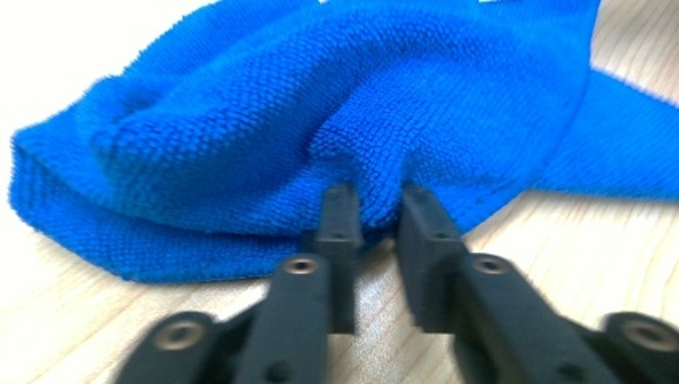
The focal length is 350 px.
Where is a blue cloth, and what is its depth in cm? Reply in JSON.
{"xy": [290, 96], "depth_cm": 9.1}
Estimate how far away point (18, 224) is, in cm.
11.7
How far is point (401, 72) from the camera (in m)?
0.10
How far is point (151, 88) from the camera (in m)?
0.10
